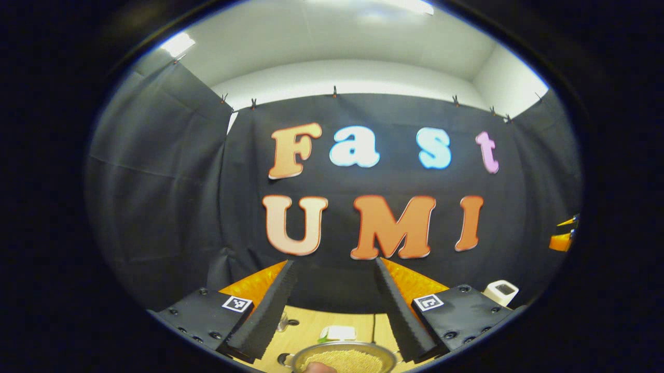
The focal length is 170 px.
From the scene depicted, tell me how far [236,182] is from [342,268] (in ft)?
2.914

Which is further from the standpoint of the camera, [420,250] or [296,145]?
[296,145]

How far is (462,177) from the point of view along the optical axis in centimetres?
59.9

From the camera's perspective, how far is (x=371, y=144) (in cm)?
77.7

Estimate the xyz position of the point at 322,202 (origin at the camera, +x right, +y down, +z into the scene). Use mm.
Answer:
(-41, 73, 801)

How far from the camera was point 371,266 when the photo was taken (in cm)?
74.7

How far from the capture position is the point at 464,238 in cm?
57.3

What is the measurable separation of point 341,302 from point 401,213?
712 millimetres

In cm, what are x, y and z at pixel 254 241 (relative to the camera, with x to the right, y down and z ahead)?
(-51.8, 39.9, 99.3)

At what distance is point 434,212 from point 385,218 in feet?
0.762

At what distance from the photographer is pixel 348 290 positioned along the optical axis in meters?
0.783

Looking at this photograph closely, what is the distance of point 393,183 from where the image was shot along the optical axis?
713 millimetres

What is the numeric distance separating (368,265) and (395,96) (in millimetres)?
1085

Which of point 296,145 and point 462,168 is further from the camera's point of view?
point 296,145

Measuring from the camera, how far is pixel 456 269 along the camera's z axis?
0.591 metres

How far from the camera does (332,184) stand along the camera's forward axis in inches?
31.74

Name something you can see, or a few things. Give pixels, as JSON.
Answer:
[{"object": "pot", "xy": [343, 357]}]
